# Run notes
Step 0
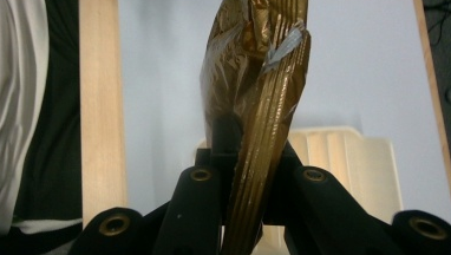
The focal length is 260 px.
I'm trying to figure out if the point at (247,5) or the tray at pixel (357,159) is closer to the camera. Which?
the point at (247,5)
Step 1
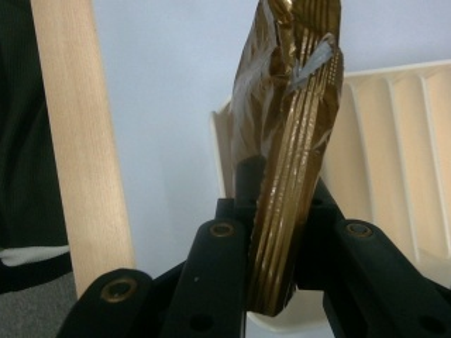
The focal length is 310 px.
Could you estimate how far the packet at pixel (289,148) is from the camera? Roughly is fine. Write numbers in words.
seven centimetres
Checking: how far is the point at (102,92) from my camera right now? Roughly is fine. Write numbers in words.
twenty-seven centimetres
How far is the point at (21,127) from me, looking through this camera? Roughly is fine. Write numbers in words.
thirty centimetres
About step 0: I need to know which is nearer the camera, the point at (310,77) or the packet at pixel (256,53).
the packet at pixel (256,53)
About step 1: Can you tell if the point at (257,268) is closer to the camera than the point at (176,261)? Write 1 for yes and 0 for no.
1
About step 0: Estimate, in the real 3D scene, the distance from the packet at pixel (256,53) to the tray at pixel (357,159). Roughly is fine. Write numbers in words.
thirty-two centimetres
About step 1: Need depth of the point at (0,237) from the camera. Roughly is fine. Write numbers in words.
thirty-one centimetres
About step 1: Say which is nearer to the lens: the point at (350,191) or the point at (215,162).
the point at (350,191)
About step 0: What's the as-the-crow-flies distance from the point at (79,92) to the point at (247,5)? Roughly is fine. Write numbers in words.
thirty-seven centimetres
